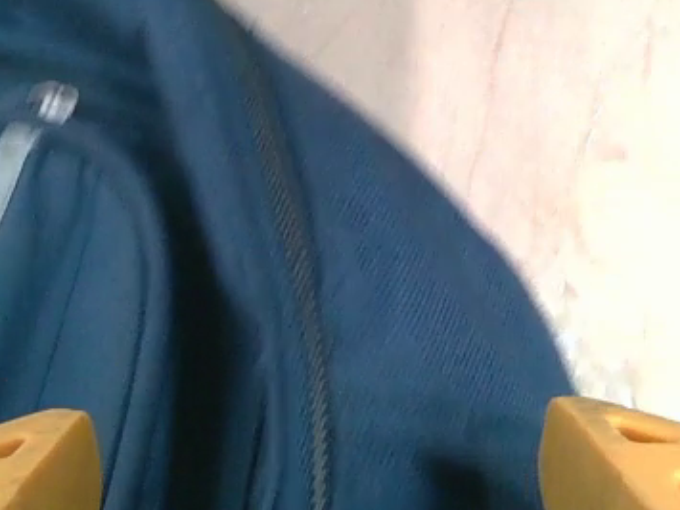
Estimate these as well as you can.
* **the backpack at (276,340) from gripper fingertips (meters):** 0.02
